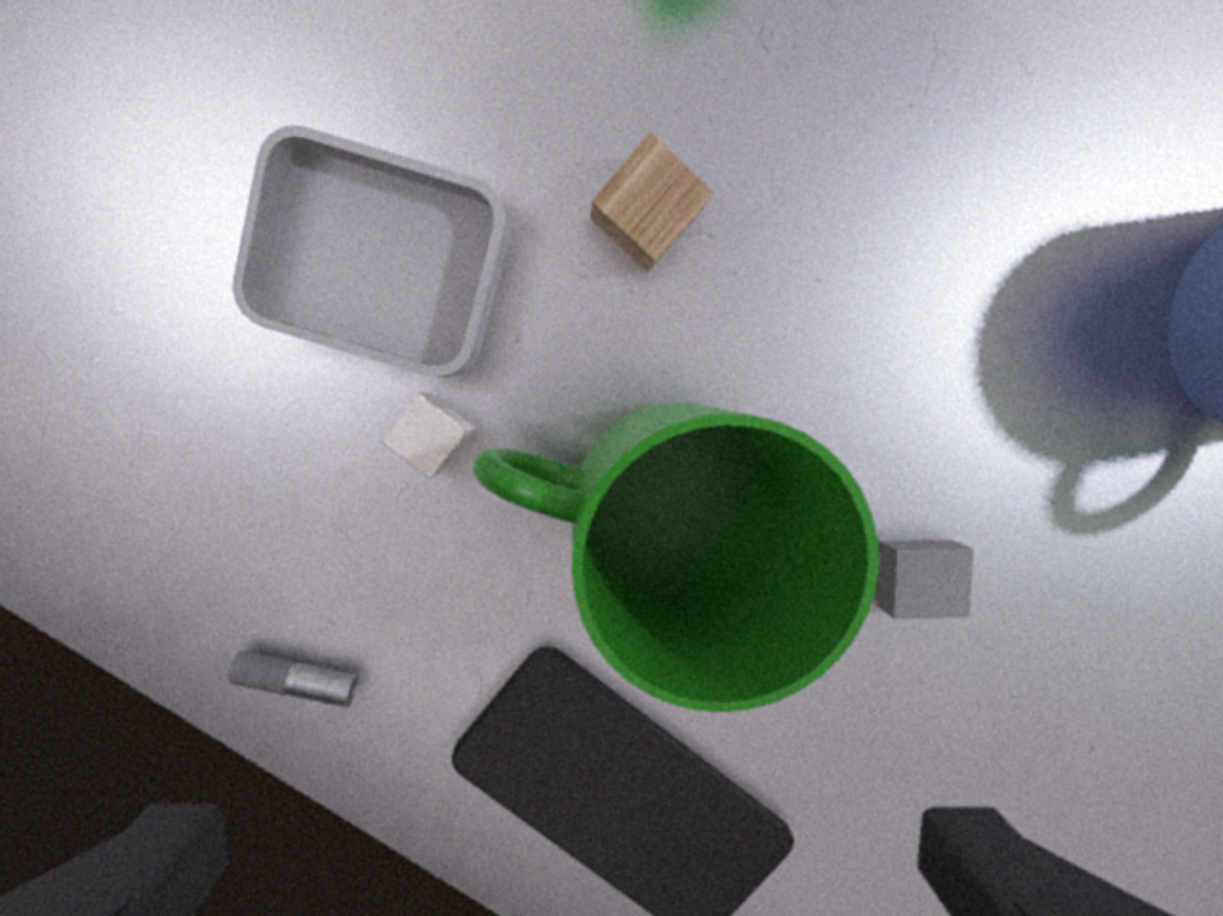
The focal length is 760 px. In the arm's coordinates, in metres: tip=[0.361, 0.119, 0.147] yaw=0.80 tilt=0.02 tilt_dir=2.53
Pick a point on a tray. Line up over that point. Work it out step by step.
Tray: pixel (370, 252)
Where the gripper would land: (574, 588)
Offset right in the picture ≈ -0.080 m
Offset up in the picture ≈ 0.107 m
Picture right, in the arm's axes = (cos(yaw), sin(yaw)) = (cos(0.80), sin(0.80)) = (0.697, 0.717)
Picture up, in the arm's axes = (-sin(yaw), cos(yaw)) = (-0.717, 0.697)
Move = offset right · picture right + offset up · picture up = -0.080 · (0.697, 0.717) + 0.107 · (-0.717, 0.697) = (-0.132, 0.017) m
Target = tip + move = (0.361, 0.119) + (-0.132, 0.017) = (0.229, 0.136) m
Length of the move = √((-0.132)² + 0.017²) = 0.133 m
Lined up before the move (within 0.02 m)? 0.133 ≥ 0.02, so no
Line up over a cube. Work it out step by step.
Cube: pixel (427, 435)
Where the gripper would land: (574, 588)
Offset right in the picture ≈ -0.056 m
Offset up in the picture ≈ 0.036 m
Picture right, in the arm's axes = (cos(yaw), sin(yaw)) = (cos(0.80), sin(0.80)) = (0.697, 0.717)
Picture up, in the arm's axes = (-sin(yaw), cos(yaw)) = (-0.717, 0.697)
Move = offset right · picture right + offset up · picture up = -0.056 · (0.697, 0.717) + 0.036 · (-0.717, 0.697) = (-0.065, -0.015) m
Target = tip + move = (0.361, 0.119) + (-0.065, -0.015) = (0.296, 0.104) m
Length of the move = √((-0.065)² + (-0.015)²) = 0.067 m
Lined up before the move (within 0.02 m)? 0.067 ≥ 0.02, so no
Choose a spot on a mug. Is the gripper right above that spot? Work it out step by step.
Mug: pixel (707, 551)
Where the gripper would land: (574, 588)
Offset right in the picture ≈ 0.055 m
Offset up in the picture ≈ -0.012 m (as if seen from straight overhead; perspective puts the point's pixel above the landing spot)
Picture right, in the arm's axes = (cos(yaw), sin(yaw)) = (cos(0.80), sin(0.80)) = (0.697, 0.717)
Picture up, in the arm's axes = (-sin(yaw), cos(yaw)) = (-0.717, 0.697)
Move = offset right · picture right + offset up · picture up = 0.055 · (0.697, 0.717) + (-0.012) · (-0.717, 0.697) = (0.047, 0.031) m
Target = tip + move = (0.361, 0.119) + (0.047, 0.031) = (0.408, 0.150) m
Length of the move = √(0.047² + 0.031²) = 0.056 m
Lined up (within 0.02 m)? 0.056 ≥ 0.02, so no
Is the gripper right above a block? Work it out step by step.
Block: pixel (648, 202)
Where the gripper would land: (574, 588)
Offset right in the picture ≈ 0.026 m
Offset up in the picture ≈ 0.118 m
Picture right, in the arm's axes = (cos(yaw), sin(yaw)) = (cos(0.80), sin(0.80)) = (0.697, 0.717)
Picture up, in the arm's axes = (-sin(yaw), cos(yaw)) = (-0.717, 0.697)
Move = offset right · picture right + offset up · picture up = 0.026 · (0.697, 0.717) + 0.118 · (-0.717, 0.697) = (-0.066, 0.101) m
Target = tip + move = (0.361, 0.119) + (-0.066, 0.101) = (0.295, 0.220) m
Length of the move = √((-0.066)² + 0.101²) = 0.121 m
Lined up (within 0.02 m)? 0.121 ≥ 0.02, so no
